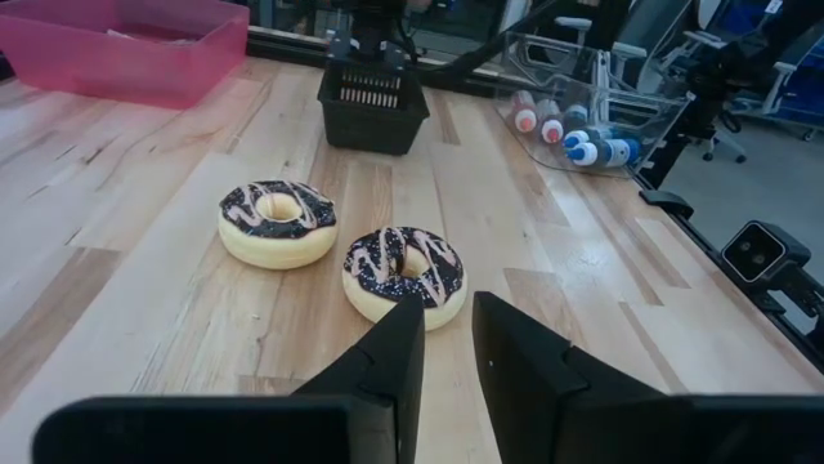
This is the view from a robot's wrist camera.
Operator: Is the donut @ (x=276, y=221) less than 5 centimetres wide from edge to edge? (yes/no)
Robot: no
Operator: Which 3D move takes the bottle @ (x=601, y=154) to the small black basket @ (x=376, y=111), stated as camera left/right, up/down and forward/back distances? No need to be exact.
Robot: 27 centimetres left, 2 centimetres up and 11 centimetres back
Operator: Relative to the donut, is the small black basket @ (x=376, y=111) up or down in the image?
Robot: up
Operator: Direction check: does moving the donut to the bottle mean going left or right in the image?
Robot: right
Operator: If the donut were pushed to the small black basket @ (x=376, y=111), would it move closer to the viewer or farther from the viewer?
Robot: farther
